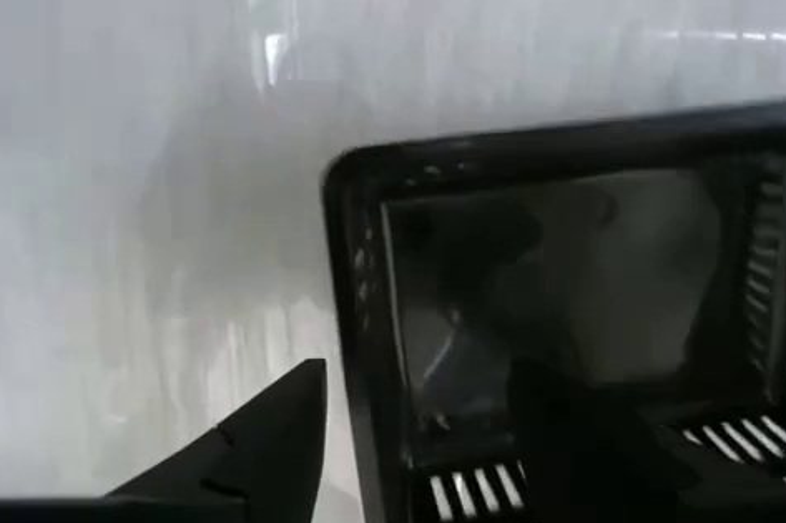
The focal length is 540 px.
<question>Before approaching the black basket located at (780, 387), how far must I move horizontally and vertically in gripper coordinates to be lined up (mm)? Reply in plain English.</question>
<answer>The sideways and vertical offset from the gripper's axis to the black basket located at (780, 387) is 124 millimeters right and 36 millimeters down.</answer>
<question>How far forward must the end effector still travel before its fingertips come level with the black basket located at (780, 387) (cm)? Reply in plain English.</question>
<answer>Along the tool axis, the black basket located at (780, 387) sits beyond the tool tip by 6.4 centimeters.</answer>
